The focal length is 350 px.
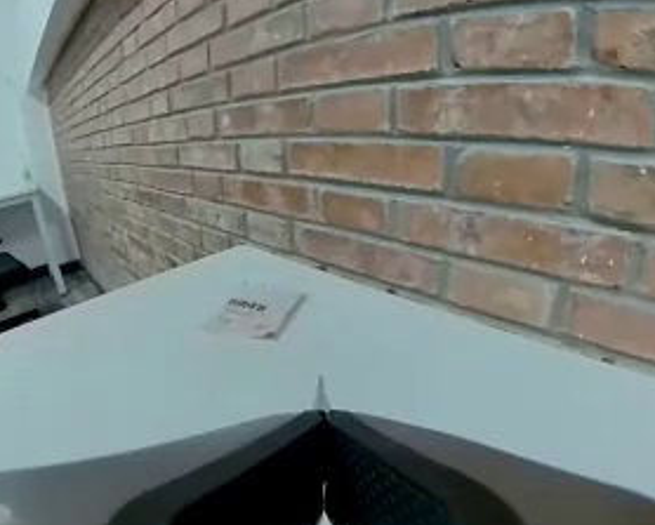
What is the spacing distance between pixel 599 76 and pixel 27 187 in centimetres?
308.7

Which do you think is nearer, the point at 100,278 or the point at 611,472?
the point at 611,472

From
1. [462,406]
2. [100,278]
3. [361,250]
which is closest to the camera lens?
[462,406]

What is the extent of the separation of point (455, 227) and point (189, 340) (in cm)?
29.5

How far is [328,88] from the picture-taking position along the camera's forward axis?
39.0 cm

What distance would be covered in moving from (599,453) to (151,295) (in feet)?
1.641

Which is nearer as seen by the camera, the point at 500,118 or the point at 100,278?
the point at 500,118

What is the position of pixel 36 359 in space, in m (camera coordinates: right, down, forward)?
(-0.313, 0.107, 0.315)

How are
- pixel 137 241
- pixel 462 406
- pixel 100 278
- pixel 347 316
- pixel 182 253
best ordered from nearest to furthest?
1. pixel 462 406
2. pixel 347 316
3. pixel 182 253
4. pixel 137 241
5. pixel 100 278

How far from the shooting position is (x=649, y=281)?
22.8cm

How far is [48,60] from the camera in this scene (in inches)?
54.47

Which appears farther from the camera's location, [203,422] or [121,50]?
[121,50]

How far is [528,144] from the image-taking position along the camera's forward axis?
10.43 inches

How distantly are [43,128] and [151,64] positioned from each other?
2259 mm

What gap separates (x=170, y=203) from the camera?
0.803 meters

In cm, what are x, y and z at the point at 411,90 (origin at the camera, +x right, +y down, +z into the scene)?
(8.2, -16.8, 32.0)

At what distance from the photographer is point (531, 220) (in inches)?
11.18

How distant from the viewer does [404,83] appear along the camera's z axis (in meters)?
0.324

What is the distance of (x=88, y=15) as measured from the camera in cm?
94.4

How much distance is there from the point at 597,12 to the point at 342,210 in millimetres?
329

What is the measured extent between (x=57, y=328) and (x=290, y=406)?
31.9 cm

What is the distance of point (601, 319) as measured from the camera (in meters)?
0.264

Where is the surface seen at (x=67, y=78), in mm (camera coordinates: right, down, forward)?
(-1277, -888, 1382)
